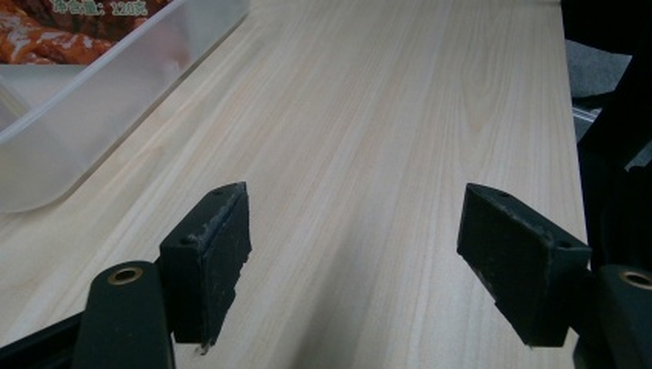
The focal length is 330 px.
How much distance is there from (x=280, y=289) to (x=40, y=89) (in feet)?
0.601

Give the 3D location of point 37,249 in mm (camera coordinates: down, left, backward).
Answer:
(29, 126, -145)

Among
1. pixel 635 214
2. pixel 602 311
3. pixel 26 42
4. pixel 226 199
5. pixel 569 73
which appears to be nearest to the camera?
pixel 602 311

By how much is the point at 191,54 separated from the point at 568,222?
9.64 inches

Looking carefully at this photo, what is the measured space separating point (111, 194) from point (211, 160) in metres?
0.050

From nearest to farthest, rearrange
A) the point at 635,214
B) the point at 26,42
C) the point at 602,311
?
the point at 602,311
the point at 26,42
the point at 635,214

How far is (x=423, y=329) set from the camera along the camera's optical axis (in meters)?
0.147

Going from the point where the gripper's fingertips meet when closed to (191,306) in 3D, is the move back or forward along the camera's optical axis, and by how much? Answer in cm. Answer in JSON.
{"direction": "back", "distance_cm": 4.6}

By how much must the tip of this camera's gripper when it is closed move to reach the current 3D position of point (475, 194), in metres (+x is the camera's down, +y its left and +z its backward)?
(-0.005, -0.032, 0.021)

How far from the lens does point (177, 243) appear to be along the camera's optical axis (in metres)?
0.066

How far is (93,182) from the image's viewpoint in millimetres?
166

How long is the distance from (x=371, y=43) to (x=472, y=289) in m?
0.193

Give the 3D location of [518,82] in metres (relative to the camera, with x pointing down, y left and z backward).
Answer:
(-0.079, -0.149, -0.257)

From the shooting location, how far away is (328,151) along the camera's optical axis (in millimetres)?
196

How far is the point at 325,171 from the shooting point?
0.188m

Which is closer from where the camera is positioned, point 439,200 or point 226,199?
point 226,199

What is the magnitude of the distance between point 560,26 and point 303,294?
346 millimetres

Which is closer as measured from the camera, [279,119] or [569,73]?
[279,119]

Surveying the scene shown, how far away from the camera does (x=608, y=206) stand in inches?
10.52

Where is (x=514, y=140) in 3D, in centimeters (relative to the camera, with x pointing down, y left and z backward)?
(-2.9, -12.5, -22.0)

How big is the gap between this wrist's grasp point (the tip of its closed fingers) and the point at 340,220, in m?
0.059

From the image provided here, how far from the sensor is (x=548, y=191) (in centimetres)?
20.0

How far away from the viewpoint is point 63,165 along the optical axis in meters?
0.147

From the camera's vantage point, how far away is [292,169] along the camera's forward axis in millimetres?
185

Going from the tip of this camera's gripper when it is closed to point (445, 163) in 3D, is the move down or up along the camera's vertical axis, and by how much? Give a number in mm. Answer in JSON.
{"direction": "up", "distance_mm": 20}

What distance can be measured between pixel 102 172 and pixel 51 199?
0.082ft

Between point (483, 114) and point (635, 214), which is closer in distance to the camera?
point (483, 114)
